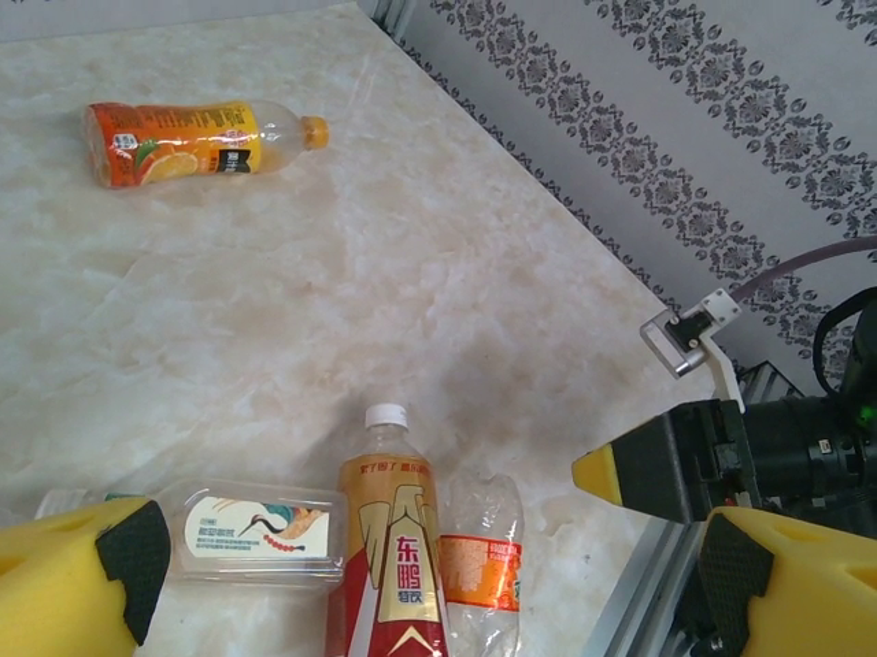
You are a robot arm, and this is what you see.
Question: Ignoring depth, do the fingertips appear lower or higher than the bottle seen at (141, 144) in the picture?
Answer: lower

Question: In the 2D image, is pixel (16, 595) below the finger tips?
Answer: yes

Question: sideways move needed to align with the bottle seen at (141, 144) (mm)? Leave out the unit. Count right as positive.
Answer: -222

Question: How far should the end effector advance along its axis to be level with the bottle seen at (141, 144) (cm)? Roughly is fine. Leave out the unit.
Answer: 36

